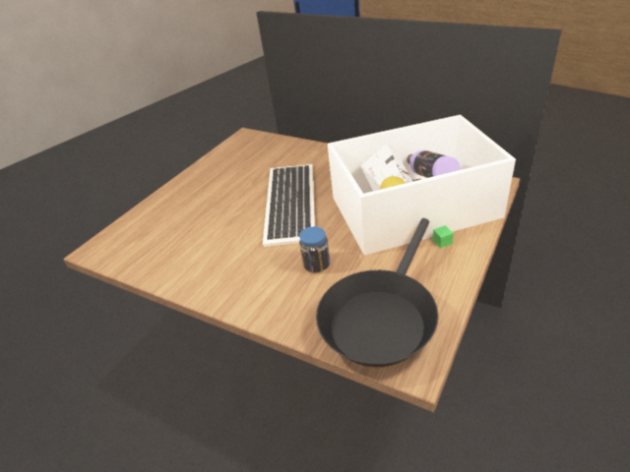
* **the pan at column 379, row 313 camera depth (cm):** 95.0
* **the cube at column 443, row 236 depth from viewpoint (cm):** 106.4
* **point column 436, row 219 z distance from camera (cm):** 108.9
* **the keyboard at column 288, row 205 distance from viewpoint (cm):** 126.4
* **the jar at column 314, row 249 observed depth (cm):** 101.9
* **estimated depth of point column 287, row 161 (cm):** 147.8
